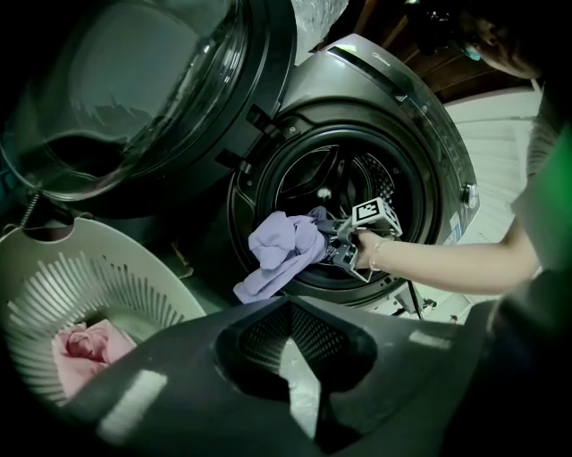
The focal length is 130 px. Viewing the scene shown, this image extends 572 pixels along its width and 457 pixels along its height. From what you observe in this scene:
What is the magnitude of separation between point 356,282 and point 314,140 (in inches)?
13.72

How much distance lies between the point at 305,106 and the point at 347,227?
0.248 metres

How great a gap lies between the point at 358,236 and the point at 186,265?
1.734 feet

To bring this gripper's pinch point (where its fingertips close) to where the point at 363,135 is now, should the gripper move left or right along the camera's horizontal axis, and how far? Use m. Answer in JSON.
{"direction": "right", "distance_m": 0.134}

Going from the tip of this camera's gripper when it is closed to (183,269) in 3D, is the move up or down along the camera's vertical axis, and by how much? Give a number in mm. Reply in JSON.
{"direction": "down", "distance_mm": 79}

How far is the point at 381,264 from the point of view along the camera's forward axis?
8.19 inches

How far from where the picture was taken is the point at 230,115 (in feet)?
0.463

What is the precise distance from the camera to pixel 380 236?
22.2 centimetres

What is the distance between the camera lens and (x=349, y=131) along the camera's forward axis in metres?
0.201

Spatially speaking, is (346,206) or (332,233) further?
(346,206)

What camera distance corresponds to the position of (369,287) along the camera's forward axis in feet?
1.032

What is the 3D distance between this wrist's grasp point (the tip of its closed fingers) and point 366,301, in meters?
0.341

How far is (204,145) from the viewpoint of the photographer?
0.154 m

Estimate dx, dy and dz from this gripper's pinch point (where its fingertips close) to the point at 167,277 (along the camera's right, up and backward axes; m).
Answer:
(-0.159, -0.006, -0.024)

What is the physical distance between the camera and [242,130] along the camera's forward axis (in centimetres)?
16.9

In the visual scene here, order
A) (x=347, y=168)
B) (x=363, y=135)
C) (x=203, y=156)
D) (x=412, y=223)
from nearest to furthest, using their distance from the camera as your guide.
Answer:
(x=203, y=156) < (x=363, y=135) < (x=412, y=223) < (x=347, y=168)

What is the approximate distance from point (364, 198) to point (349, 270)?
1.735 ft

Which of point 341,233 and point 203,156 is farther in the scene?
point 341,233

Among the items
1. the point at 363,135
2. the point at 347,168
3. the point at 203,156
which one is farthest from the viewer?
the point at 347,168

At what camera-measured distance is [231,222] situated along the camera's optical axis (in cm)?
30.1

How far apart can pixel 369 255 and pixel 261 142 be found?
279mm

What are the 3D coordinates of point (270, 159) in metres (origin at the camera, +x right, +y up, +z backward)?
(-0.032, 0.141, -0.246)

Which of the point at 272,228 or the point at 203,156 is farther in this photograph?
the point at 272,228

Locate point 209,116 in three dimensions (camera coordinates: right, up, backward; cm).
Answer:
(-9.6, 14.3, -12.4)

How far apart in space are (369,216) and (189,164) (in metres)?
0.319

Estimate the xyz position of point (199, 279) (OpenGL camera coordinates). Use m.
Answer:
(-0.302, -0.171, -0.408)

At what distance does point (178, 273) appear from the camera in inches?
14.58
